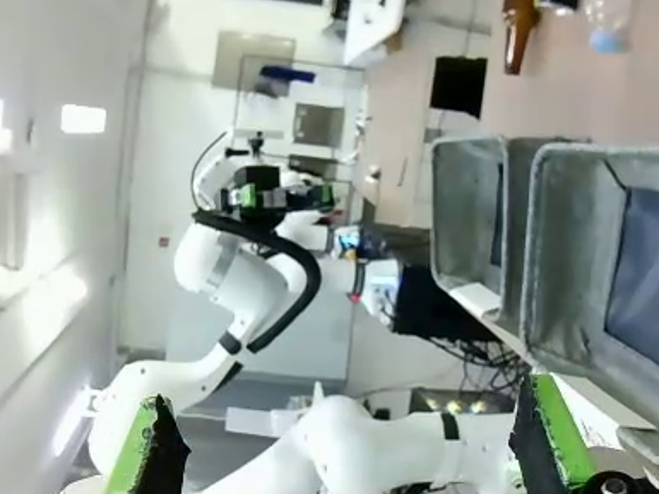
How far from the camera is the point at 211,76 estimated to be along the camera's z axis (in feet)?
16.875

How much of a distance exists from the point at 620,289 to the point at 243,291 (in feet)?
1.535

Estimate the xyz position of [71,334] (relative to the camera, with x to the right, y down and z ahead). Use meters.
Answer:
(-1.894, 0.635, 4.285)

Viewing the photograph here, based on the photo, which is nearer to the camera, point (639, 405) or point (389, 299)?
point (639, 405)

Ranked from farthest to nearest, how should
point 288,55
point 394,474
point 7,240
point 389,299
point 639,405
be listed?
point 288,55 → point 7,240 → point 389,299 → point 394,474 → point 639,405

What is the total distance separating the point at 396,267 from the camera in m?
1.734

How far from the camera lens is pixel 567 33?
72.5 centimetres

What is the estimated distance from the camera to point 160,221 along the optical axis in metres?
5.379

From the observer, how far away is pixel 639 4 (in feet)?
1.825

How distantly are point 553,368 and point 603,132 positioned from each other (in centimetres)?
27.4

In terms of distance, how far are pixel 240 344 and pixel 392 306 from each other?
0.936 metres

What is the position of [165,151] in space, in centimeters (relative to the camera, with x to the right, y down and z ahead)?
(-142.3, -83.7, 525.3)

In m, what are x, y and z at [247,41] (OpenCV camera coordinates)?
(-0.692, -1.748, 5.084)

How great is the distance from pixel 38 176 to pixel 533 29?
3.287 meters

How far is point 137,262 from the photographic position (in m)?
5.462

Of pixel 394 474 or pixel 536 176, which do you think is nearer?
pixel 536 176

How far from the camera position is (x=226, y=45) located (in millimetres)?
5089

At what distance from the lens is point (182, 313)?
5.569 meters

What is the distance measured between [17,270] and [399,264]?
7.772ft

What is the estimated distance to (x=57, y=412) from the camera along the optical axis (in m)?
4.022

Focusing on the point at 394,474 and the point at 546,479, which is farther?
the point at 394,474

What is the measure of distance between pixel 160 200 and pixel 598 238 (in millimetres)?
5097

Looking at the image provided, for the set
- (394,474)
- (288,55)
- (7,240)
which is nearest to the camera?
(394,474)
